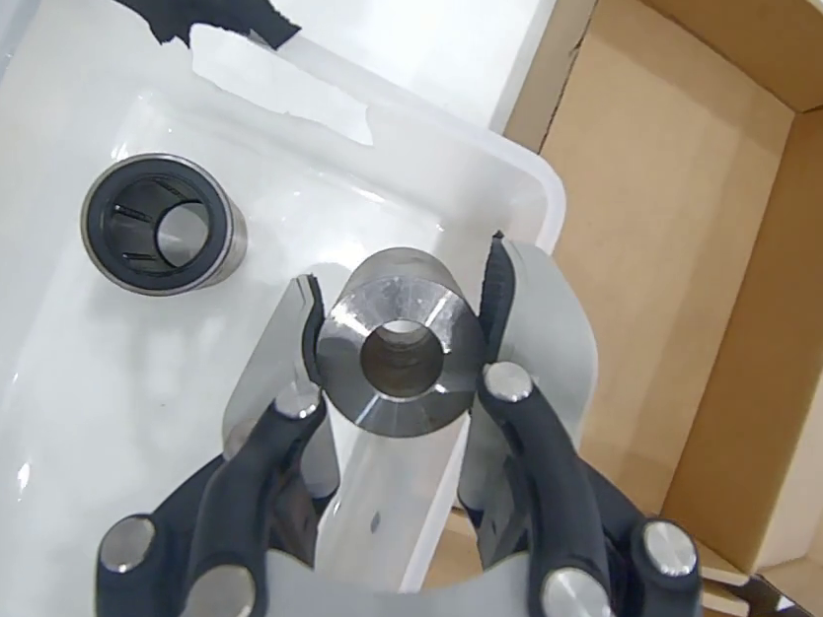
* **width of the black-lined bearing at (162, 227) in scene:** 0.052 metres.
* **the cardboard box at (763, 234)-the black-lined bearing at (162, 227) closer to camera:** The black-lined bearing.
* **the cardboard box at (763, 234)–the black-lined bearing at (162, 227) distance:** 0.380 metres.
